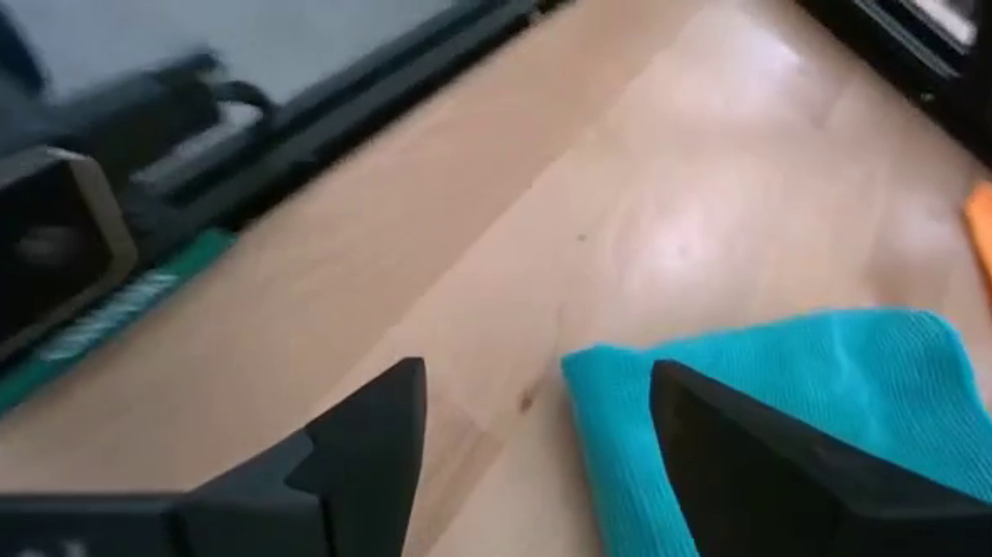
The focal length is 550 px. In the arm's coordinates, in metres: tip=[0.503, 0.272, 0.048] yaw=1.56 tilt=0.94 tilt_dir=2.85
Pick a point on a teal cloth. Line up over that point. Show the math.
Teal cloth: pixel (861, 371)
Where the gripper would land: (450, 453)
Offset right in the picture ≈ 0.141 m
Offset up in the picture ≈ 0.036 m
Picture right, in the arm's axes = (cos(yaw), sin(yaw)) = (cos(1.56), sin(1.56)) = (0.011, 1.000)
Picture up, in the arm's axes = (-sin(yaw), cos(yaw)) = (-1.000, 0.011)
Move = offset right × picture right + offset up × picture up = 0.141 × (0.011, 1.000) + 0.036 × (-1.000, 0.011) = (-0.034, 0.141) m
Goal = tip + move = (0.503, 0.272) + (-0.034, 0.141) = (0.469, 0.413) m
Distance to move = √((-0.034)² + 0.141²) = 0.145 m
Already lined up (within 0.02 m)? 0.145 ≥ 0.02, so no
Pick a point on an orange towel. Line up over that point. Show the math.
Orange towel: pixel (989, 211)
Where the gripper would land: (450, 453)
Offset right in the picture ≈ 0.311 m
Offset up in the picture ≈ 0.162 m
Picture right, in the arm's axes = (cos(yaw), sin(yaw)) = (cos(1.56), sin(1.56)) = (0.011, 1.000)
Picture up, in the arm's axes = (-sin(yaw), cos(yaw)) = (-1.000, 0.011)
Move = offset right × picture right + offset up × picture up = 0.311 × (0.011, 1.000) + 0.162 × (-1.000, 0.011) = (-0.159, 0.313) m
Goal = tip + move = (0.503, 0.272) + (-0.159, 0.313) = (0.344, 0.585) m
Distance to move = √((-0.159)² + 0.313²) = 0.351 m
Already lined up (within 0.02 m)? 0.351 ≥ 0.02, so no
